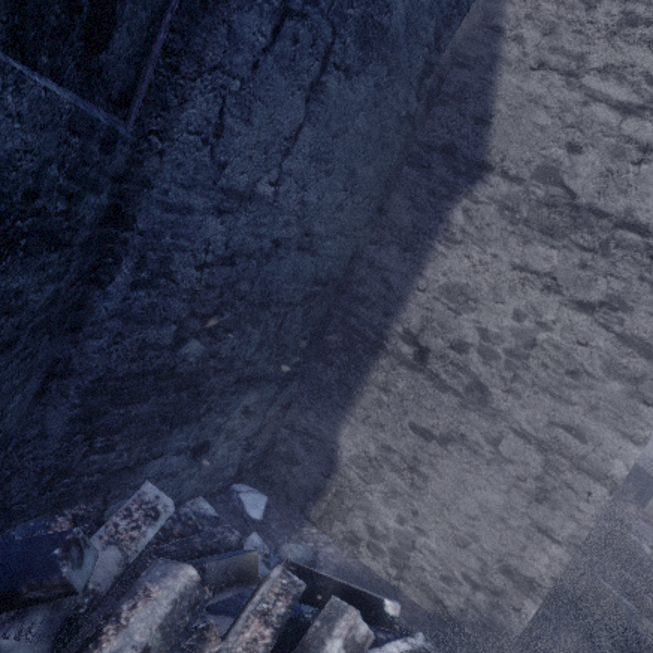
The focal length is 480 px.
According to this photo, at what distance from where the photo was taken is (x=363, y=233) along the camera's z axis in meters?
3.90

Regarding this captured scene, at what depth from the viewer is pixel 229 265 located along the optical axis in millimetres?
2708

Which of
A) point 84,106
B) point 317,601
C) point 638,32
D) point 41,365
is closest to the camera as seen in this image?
point 84,106

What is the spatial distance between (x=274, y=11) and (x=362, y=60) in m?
0.83

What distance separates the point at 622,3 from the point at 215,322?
11.4 feet

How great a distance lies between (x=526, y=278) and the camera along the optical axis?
138 inches

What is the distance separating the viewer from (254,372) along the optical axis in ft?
11.4

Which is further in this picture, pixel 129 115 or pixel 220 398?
pixel 220 398

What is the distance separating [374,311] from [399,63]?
1.76 m

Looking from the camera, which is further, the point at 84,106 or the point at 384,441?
the point at 384,441

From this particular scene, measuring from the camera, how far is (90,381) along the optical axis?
2257 mm

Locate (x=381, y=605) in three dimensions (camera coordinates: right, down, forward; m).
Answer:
(0.37, 1.87, 3.07)

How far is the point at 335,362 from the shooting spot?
4.11m

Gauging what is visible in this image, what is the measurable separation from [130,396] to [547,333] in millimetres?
2803

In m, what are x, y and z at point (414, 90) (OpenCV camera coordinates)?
(0.64, -1.67, 3.52)

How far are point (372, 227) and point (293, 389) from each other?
1.52 meters

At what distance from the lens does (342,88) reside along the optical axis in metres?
2.84

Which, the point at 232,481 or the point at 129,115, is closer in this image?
the point at 129,115

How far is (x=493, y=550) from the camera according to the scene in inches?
137

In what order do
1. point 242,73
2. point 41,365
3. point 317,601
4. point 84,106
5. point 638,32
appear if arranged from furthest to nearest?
point 638,32, point 317,601, point 242,73, point 41,365, point 84,106

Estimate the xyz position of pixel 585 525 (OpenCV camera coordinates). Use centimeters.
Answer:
(183, 141, 325)

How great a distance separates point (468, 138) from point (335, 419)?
8.15 feet

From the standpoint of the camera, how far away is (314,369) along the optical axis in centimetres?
419
